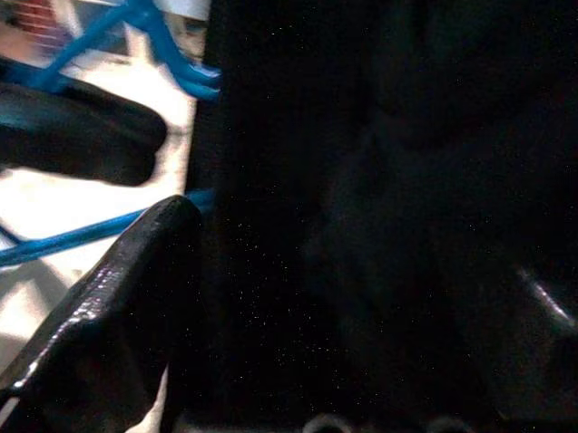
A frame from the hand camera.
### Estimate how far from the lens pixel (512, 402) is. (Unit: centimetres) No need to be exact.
7 centimetres

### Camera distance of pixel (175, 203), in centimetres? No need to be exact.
9 centimetres

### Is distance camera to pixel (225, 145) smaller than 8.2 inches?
yep

